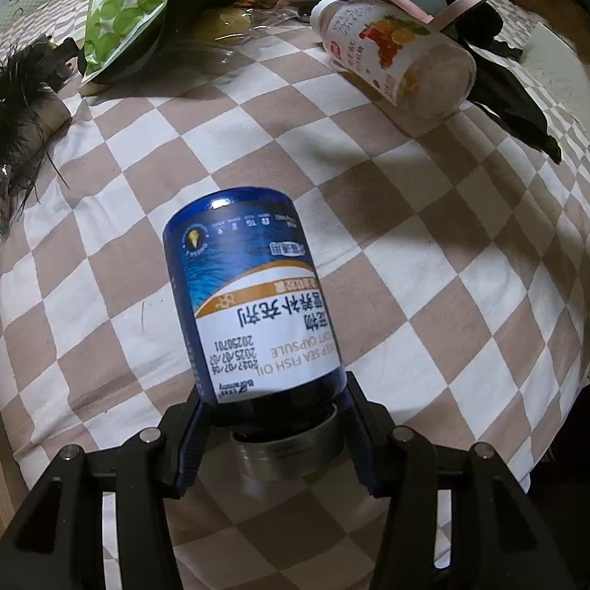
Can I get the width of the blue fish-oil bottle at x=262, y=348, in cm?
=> 5.0 centimeters
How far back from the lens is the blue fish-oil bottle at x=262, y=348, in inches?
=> 3.3 inches
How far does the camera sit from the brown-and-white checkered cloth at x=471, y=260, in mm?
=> 126 millimeters
